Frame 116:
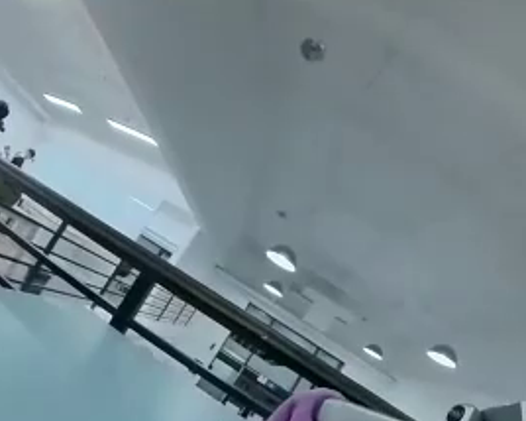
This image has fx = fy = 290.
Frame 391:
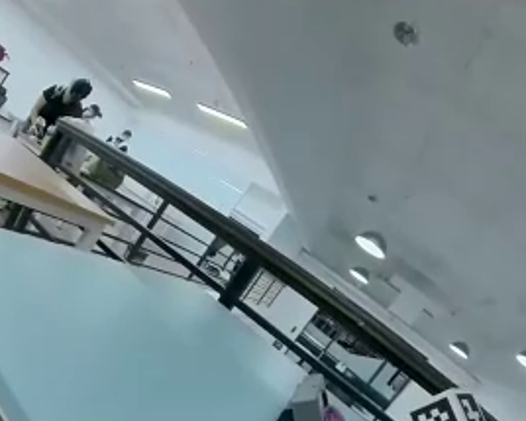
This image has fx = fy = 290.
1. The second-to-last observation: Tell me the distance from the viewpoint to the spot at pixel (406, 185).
Close to 3.34 m.
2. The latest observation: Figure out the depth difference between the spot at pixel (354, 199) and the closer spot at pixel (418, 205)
0.89 m farther.
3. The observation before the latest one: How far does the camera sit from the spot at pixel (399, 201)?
Approximately 3.54 m.
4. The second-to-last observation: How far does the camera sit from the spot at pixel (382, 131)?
That's 3.08 m.
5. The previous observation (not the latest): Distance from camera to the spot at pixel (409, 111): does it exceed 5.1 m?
No.
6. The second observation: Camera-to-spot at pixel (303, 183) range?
Around 5.01 m.
